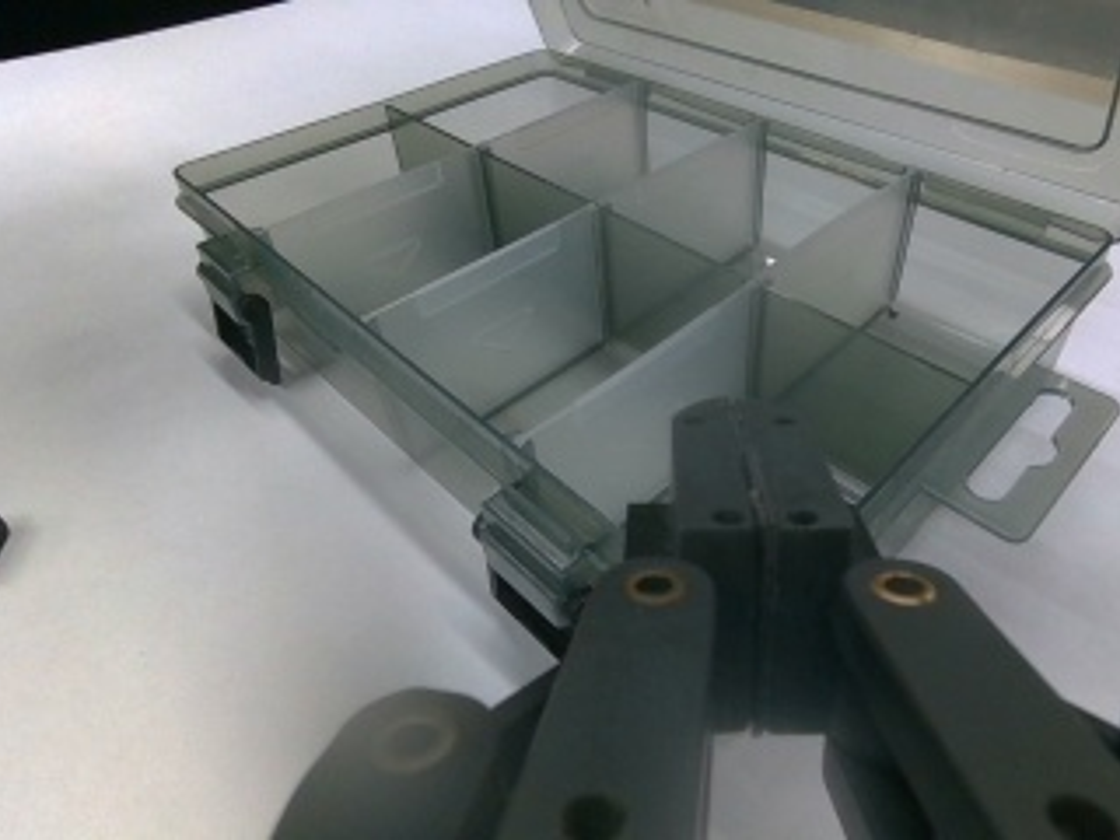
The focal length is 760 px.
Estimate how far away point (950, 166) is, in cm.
18.2
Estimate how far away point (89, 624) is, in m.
0.146
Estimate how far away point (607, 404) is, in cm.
13.3
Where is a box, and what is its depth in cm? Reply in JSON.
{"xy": [785, 201], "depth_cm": 22.1}
